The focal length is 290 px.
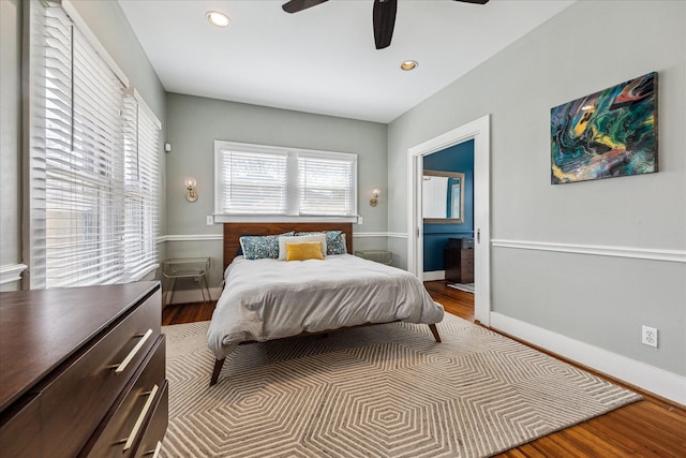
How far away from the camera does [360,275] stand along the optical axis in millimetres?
2391

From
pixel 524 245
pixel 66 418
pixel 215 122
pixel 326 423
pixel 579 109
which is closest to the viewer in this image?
pixel 66 418

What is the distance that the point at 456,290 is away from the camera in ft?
14.8

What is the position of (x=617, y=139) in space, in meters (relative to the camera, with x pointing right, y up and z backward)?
(1.79, 0.58, -1.91)

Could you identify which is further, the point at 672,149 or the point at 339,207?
the point at 339,207

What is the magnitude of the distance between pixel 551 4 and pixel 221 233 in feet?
13.2

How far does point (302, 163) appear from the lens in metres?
4.32

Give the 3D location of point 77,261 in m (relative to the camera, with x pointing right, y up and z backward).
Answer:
(-1.49, -0.18, -1.65)

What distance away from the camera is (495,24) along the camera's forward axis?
7.88 ft

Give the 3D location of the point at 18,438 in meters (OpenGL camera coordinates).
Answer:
(-0.42, -0.27, -0.38)

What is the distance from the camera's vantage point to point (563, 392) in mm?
1788

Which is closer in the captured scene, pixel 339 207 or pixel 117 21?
pixel 117 21

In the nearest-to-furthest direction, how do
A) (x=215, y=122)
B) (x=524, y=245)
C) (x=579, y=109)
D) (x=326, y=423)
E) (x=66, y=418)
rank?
(x=66, y=418), (x=326, y=423), (x=579, y=109), (x=524, y=245), (x=215, y=122)

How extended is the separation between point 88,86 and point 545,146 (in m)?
3.24

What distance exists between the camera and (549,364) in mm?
2137

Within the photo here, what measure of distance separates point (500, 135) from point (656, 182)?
1.27 metres

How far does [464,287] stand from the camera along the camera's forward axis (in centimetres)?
461

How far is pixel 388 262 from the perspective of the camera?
4559mm

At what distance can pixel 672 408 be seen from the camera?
64.6 inches

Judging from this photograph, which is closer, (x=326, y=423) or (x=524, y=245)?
(x=326, y=423)

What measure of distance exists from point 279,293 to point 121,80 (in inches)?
78.2

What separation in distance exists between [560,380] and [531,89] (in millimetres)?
2267

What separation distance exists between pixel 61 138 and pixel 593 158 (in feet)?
10.5
